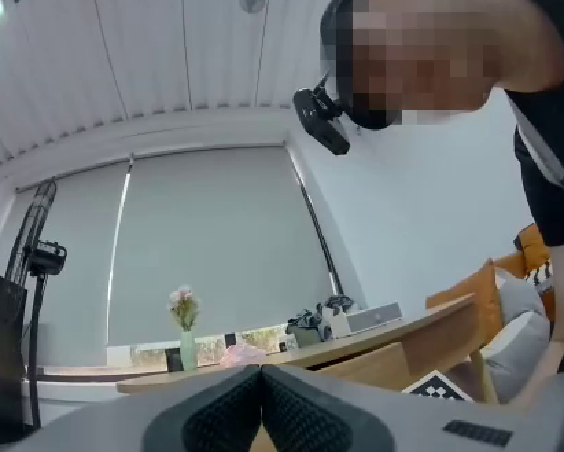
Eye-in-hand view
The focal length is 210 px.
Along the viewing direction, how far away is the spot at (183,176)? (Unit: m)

1.86 m

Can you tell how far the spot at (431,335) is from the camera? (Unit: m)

0.33 m

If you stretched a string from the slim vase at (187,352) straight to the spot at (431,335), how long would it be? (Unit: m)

0.65 m

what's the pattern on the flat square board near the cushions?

It has a black and white checkered pattern.

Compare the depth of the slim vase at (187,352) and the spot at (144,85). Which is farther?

The spot at (144,85)

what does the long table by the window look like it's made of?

Wood, or a wood-look finish

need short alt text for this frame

Low gripper view of a room with blinds, table and cushions

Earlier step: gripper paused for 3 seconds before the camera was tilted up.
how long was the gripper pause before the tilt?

3 seconds

